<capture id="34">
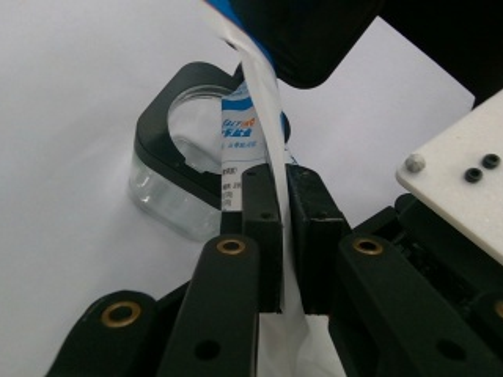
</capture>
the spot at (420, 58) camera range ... 0.446 m.
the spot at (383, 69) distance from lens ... 0.405 m.
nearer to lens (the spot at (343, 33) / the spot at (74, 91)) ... The spot at (343, 33).
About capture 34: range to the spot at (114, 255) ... 0.215 m.
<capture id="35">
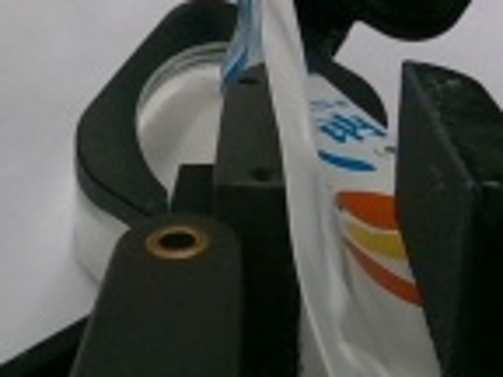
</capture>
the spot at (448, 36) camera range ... 0.348 m.
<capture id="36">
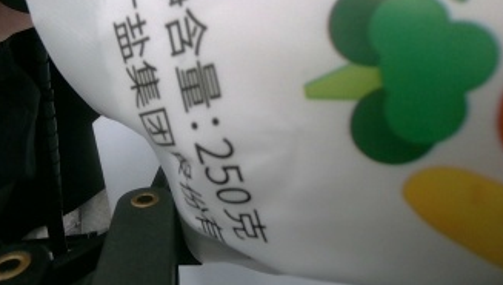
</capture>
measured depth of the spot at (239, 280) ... 0.180 m.
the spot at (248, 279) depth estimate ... 0.178 m.
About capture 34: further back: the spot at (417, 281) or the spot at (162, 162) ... The spot at (162, 162).
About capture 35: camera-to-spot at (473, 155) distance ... 0.081 m.
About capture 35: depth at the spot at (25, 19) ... 0.305 m.
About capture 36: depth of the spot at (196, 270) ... 0.196 m.
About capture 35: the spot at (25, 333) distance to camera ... 0.253 m.
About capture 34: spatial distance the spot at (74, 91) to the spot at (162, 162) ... 0.136 m.
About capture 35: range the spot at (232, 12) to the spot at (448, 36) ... 0.160 m.
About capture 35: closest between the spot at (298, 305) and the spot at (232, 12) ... The spot at (298, 305).
